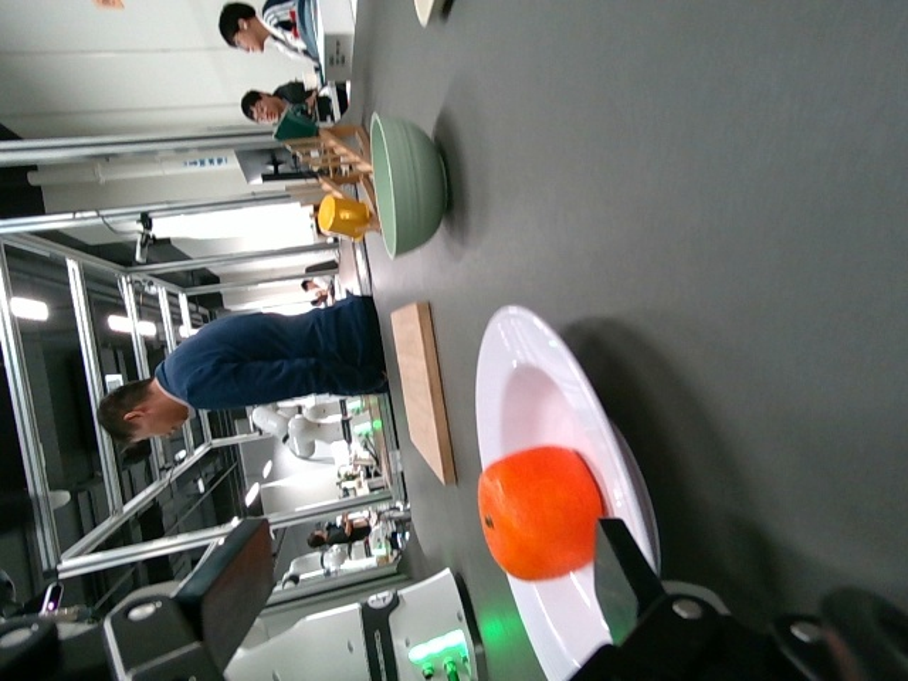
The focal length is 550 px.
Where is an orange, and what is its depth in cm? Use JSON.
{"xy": [541, 500], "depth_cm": 26.3}
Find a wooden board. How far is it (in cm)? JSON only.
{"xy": [412, 322], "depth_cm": 76.5}
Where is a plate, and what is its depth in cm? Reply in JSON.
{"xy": [536, 397], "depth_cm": 31.7}
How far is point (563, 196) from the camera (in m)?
0.279
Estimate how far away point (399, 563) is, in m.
1.456
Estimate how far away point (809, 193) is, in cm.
14.0
